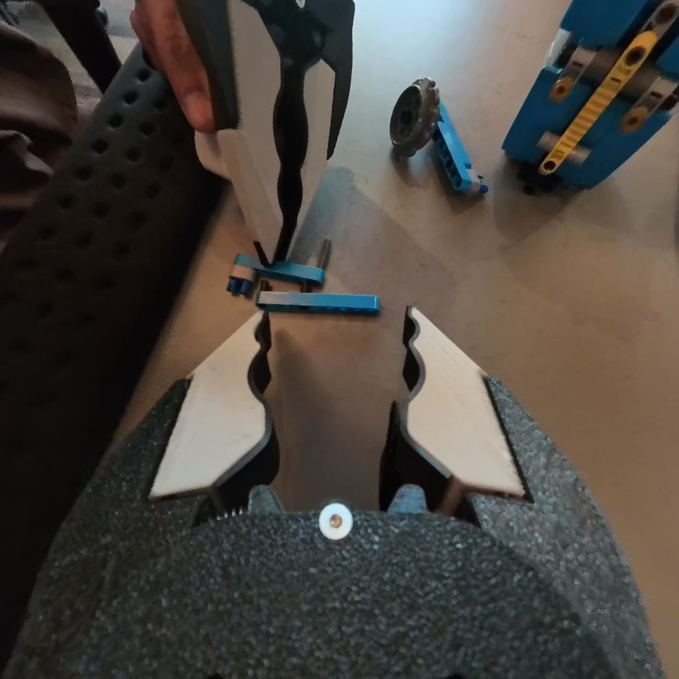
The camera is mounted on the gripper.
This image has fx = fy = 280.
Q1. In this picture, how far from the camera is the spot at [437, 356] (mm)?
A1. Close to 98 millimeters.

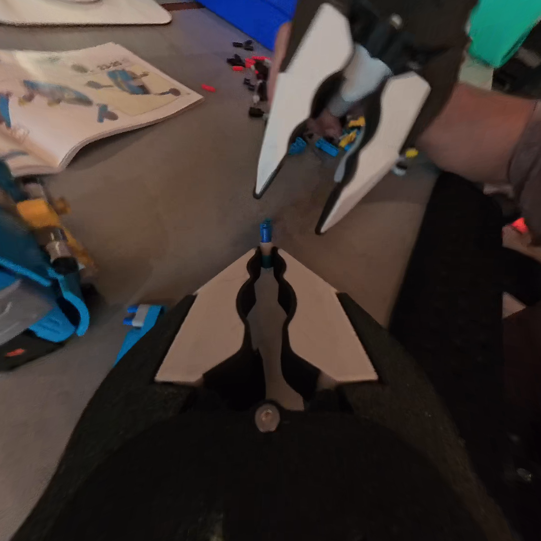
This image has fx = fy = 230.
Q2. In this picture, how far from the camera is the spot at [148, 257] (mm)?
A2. Close to 171 millimeters.

